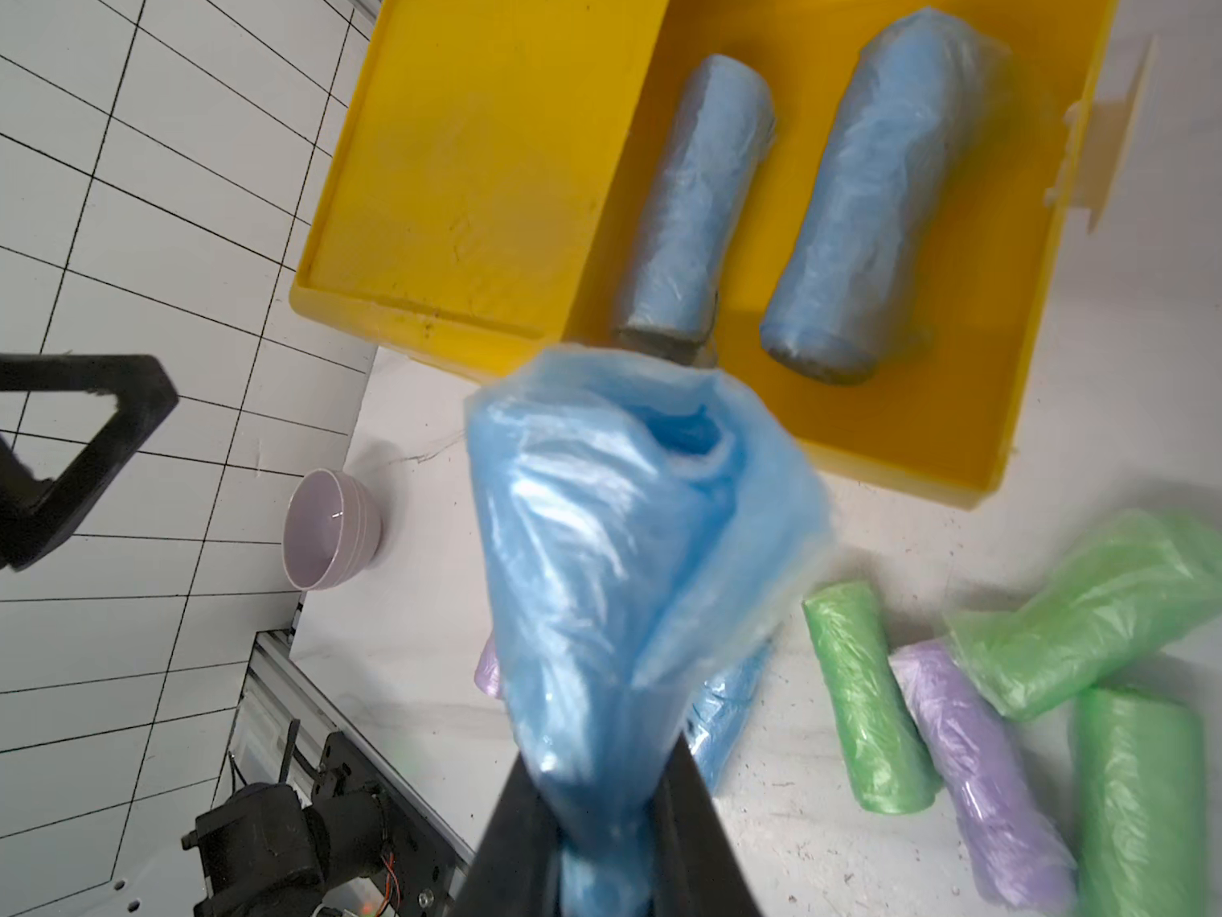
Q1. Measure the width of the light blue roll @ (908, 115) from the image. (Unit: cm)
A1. The light blue roll @ (908, 115): about 3.8 cm.

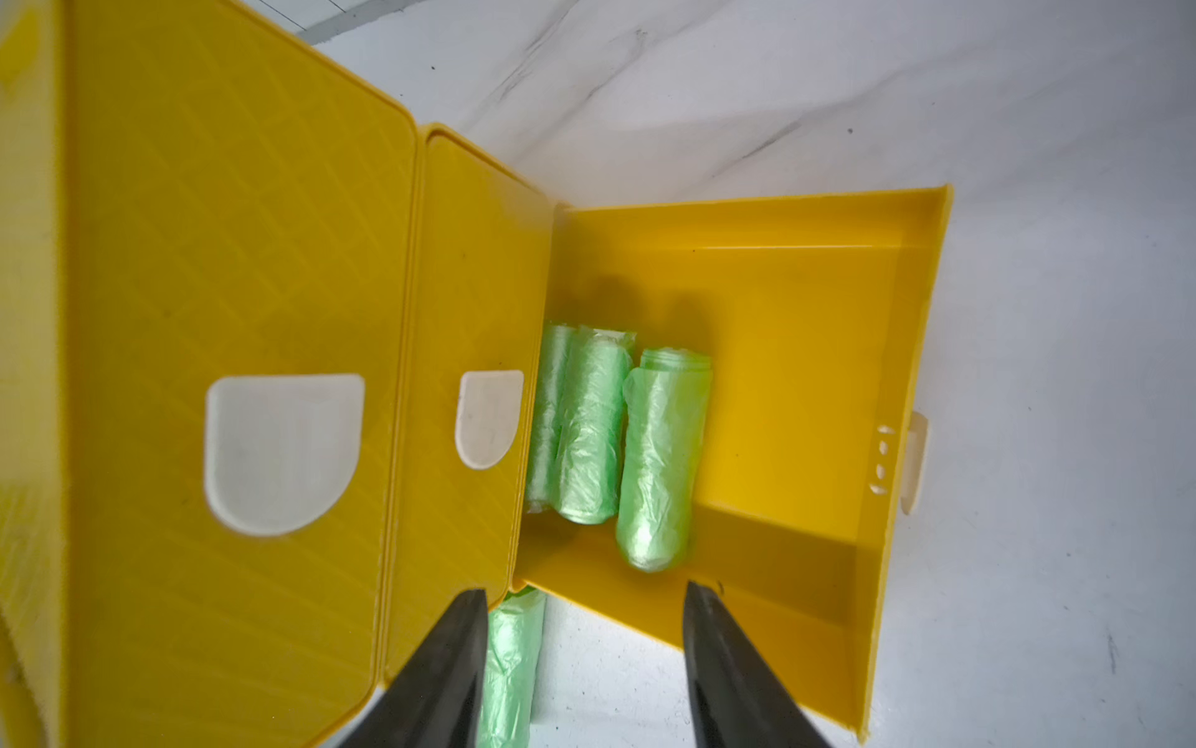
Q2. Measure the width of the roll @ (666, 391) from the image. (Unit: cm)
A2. The roll @ (666, 391): about 3.7 cm.

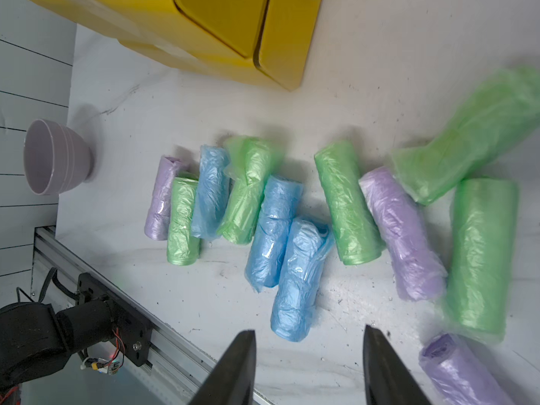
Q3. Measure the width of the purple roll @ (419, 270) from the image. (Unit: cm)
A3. The purple roll @ (419, 270): about 3.3 cm.

